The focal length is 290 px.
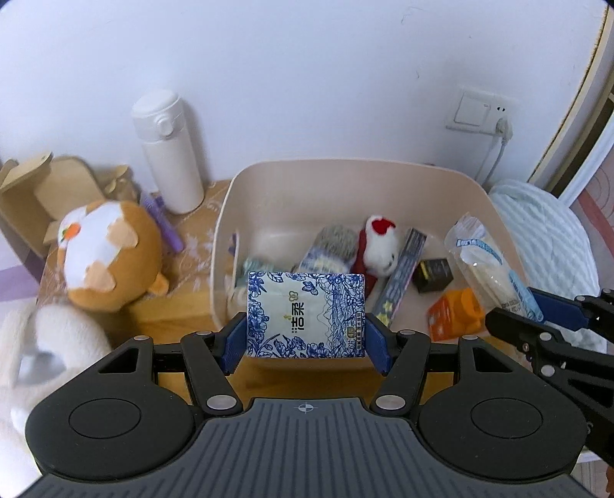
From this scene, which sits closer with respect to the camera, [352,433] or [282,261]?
[352,433]

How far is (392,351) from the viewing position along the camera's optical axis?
9.8cm

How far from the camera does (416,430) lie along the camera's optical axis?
51 mm

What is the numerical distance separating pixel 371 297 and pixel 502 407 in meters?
0.27

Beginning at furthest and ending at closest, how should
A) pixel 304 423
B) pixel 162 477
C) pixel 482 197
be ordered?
pixel 482 197 > pixel 304 423 > pixel 162 477

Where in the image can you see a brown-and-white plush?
(104, 253)

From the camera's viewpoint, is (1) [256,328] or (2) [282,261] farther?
(2) [282,261]

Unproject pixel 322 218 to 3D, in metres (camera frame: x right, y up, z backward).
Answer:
(0.017, 0.050, -0.369)

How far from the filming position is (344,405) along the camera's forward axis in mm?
61

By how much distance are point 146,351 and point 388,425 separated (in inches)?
2.98

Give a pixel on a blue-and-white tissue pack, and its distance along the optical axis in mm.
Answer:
[306, 314], 132 mm

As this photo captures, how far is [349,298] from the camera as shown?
135 mm

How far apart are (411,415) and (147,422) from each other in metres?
0.06

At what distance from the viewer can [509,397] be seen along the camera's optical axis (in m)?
0.05

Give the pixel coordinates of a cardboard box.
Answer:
(46, 192)

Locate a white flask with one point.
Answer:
(169,149)

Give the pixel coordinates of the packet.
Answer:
(487,264)

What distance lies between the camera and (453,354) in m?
0.09

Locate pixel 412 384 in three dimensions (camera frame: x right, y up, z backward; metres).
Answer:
(0.028, -0.034, -0.067)

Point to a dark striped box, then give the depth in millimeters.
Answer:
[403,276], 317 millimeters

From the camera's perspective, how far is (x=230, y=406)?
0.06m

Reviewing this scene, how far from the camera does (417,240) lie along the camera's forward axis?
1.139ft
